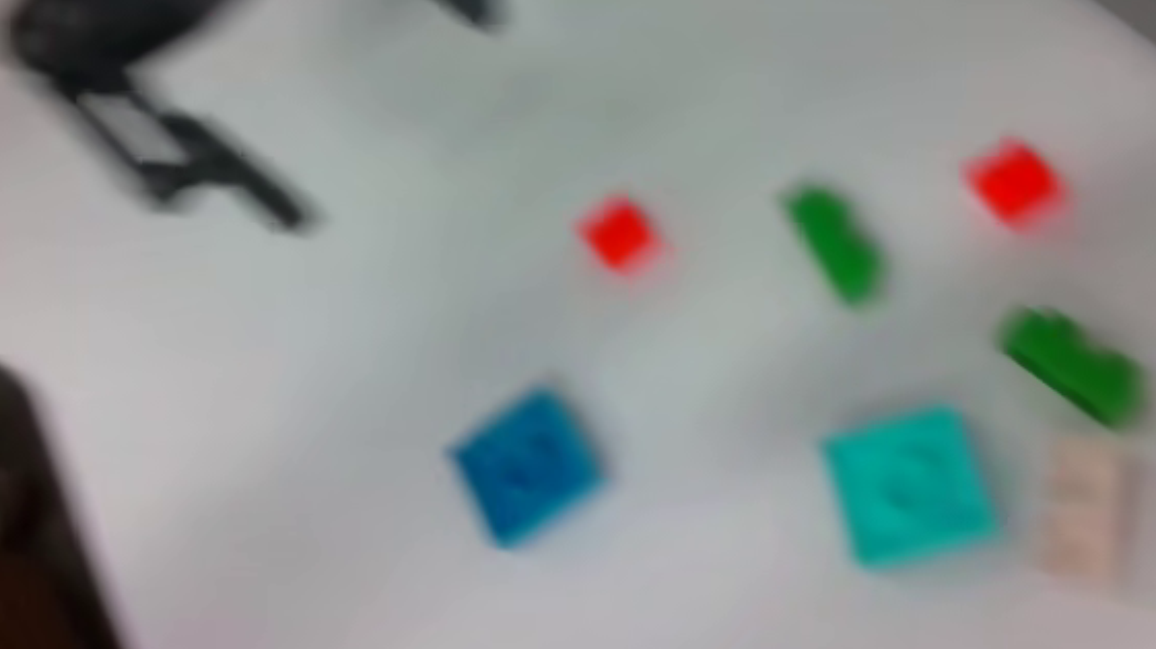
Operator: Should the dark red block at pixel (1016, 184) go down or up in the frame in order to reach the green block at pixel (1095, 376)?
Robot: down
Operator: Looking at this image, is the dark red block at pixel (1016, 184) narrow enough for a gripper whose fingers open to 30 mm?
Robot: yes
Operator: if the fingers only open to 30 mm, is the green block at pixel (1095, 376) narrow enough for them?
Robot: yes
